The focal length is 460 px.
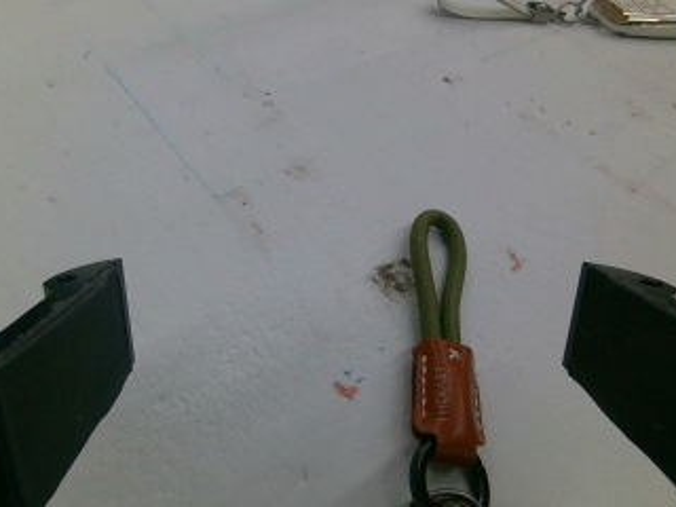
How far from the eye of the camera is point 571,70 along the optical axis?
0.32 metres

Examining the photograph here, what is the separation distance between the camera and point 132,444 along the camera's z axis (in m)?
0.14

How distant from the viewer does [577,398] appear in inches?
6.89

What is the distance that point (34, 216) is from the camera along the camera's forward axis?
0.622 ft

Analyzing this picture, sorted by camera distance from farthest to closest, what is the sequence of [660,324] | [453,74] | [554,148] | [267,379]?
[453,74] > [554,148] > [267,379] > [660,324]

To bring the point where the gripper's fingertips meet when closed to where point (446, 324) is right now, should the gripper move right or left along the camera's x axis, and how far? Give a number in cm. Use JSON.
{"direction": "right", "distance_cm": 4.1}

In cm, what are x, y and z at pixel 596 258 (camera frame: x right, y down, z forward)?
(11.7, 0.2, 21.7)

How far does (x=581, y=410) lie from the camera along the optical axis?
0.17 metres

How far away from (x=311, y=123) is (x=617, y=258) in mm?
163

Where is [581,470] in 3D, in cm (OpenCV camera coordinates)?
(8.1, 7.3, 16.0)

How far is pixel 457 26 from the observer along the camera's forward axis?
1.098 feet

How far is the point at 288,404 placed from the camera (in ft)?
0.52

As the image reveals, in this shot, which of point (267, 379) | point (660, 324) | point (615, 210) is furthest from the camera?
point (615, 210)

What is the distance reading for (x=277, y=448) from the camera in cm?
14.9

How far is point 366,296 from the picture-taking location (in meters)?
0.19

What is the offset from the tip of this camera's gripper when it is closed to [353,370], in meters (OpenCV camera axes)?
(0.005, 0.035, 0.055)

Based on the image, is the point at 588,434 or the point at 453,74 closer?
the point at 588,434

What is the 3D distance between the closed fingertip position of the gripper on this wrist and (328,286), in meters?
0.07

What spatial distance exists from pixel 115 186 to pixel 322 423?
14.1cm

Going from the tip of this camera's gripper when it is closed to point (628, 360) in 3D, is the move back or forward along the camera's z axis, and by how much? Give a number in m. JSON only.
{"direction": "back", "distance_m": 0.027}

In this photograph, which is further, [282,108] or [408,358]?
[282,108]

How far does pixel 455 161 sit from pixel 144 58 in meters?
0.19

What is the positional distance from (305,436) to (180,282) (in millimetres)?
77

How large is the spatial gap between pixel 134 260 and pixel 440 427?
0.13m

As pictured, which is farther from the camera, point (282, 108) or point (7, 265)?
point (282, 108)

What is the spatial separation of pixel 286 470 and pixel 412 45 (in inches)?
10.83

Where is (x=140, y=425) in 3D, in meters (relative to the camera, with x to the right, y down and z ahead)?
(-0.066, 0.057, 0.147)
